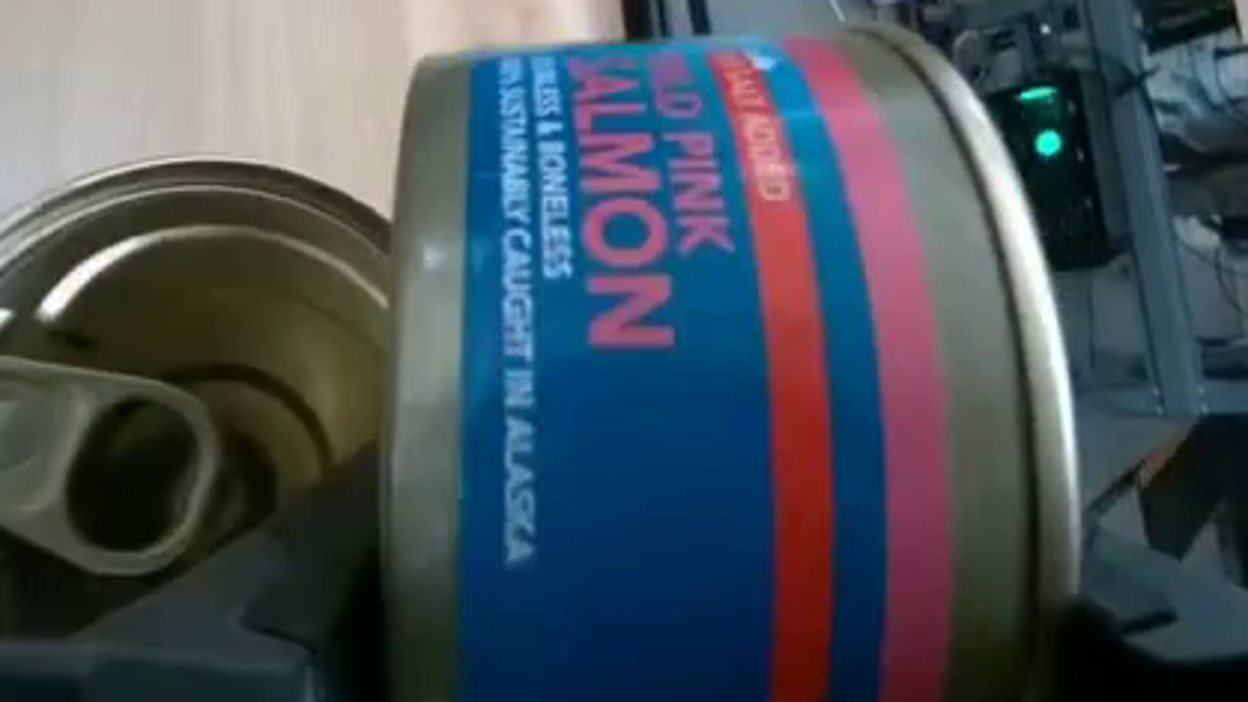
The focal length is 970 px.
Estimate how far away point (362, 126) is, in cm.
23.7
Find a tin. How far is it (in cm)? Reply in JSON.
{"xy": [732, 512], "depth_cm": 6.6}
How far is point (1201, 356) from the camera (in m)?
2.498
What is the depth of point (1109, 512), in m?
3.279
